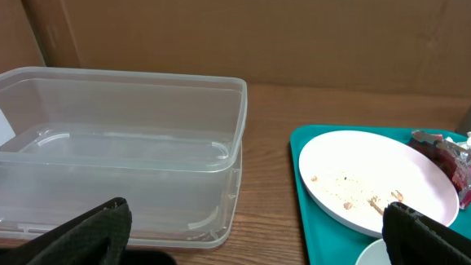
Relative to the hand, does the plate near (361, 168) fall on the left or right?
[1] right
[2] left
1
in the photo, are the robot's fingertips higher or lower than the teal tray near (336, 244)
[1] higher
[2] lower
1
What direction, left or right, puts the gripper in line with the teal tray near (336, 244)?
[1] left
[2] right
2
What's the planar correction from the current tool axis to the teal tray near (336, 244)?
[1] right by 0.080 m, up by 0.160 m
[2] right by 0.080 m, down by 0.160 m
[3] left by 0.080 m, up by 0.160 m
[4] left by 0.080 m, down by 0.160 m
2
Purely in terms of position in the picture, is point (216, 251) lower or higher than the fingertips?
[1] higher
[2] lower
2
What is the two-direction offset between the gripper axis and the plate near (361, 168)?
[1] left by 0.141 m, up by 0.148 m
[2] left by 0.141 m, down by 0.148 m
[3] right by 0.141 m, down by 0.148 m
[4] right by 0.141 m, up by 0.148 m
3
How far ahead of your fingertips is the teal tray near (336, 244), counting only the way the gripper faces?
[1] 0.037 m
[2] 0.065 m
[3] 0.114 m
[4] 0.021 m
3
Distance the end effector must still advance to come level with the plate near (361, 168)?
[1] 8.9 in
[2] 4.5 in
1
